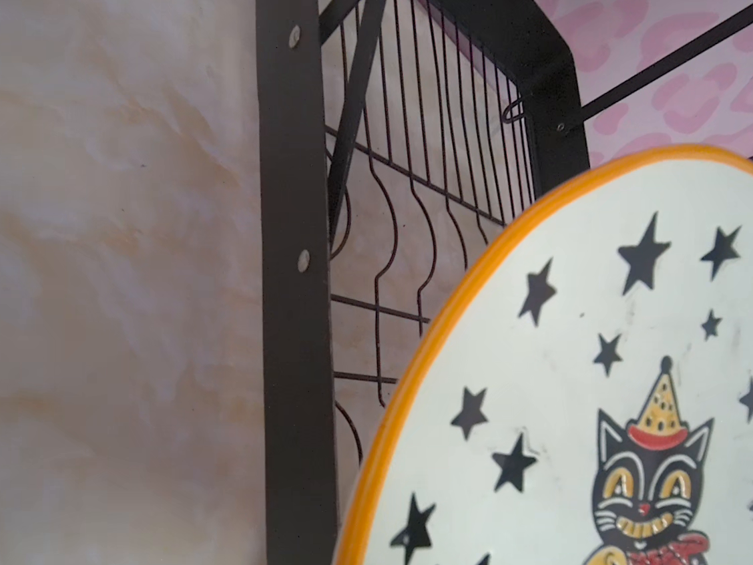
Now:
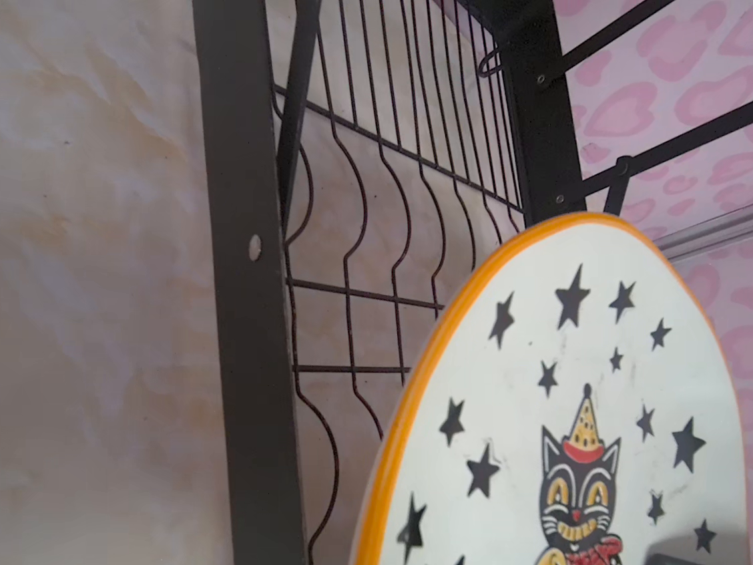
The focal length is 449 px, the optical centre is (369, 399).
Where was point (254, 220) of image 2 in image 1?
[304, 236]
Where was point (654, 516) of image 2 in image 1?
moved
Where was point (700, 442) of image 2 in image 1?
moved
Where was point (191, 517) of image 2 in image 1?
[227, 503]
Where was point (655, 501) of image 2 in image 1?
moved
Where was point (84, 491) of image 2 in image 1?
[137, 470]
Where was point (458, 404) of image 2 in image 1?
[477, 393]
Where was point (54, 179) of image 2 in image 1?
[131, 196]
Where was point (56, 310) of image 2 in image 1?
[125, 308]
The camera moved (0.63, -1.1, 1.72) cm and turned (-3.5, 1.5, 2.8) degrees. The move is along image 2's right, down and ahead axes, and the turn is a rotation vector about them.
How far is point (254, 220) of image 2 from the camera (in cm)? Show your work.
Match in image 1: (304, 236)
Lens distortion: small, but non-square pixels can throw off triangulation
Depth ≈ 15.9 cm
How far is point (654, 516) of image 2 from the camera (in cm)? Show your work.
Match in image 1: it moved, so can't triangulate
Depth ≈ 18.5 cm
